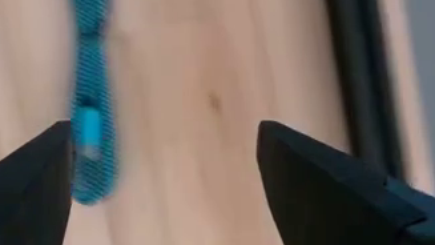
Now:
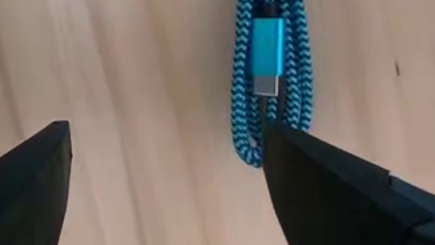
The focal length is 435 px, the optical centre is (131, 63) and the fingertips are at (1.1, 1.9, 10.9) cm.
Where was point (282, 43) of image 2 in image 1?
[100, 125]
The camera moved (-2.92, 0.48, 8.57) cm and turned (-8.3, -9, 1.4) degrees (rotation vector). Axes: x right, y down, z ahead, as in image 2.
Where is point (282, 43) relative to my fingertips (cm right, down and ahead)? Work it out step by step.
Match in image 1: (100, 125)
Lens distortion: small
Without the rotation = (100, 125) rotated by (8.3, 9, -1.4) degrees = (169, 61)
Disparity in x = 169 − 282 = -113 px
Pixels from centre = 169 − 131 = 38 px
Depth = (focal length × move right − pixels from centre × move ahead) ÷ disparity = (435 × (-2.92) − 38 × 8.57) ÷ (-113) = (-1270.2 − 325.66) ÷ (-113) = -1595.86 ÷ (-113) = 14.1 cm
Right of the camera = (x − centre x) × depth ÷ focal length = (282 − 131) × 14.1 ÷ 435 = 4.9 cm
Down from the camera = (y − centre y) × depth ÷ focal length = (43 − 63) × 14.1 ÷ 435 = -0.6 cm
Offset = (right, down, depth) − fingertips = (4.9, -0.6, 14.1) − (1.1, 1.9, 10.9) = (3.8, -2.5, 3.2) cm
Would the fingertips close on that exact spot? no
